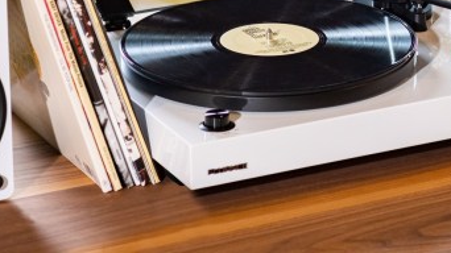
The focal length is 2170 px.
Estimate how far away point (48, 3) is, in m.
1.983
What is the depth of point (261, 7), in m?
2.226
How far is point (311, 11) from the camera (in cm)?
221.8
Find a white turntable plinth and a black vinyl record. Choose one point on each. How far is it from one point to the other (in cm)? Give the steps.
White turntable plinth: at (369, 120), depth ≈ 201.3 cm
Black vinyl record: at (269, 53), depth ≈ 210.3 cm
Difference in the image plane ≈ 11.5 cm
Depth difference = 210.3 − 201.3 = 9.0 cm
Distance = √(difference in the image plane² + depth difference²) = √(11.5² + 9.0²) = 14.6 cm
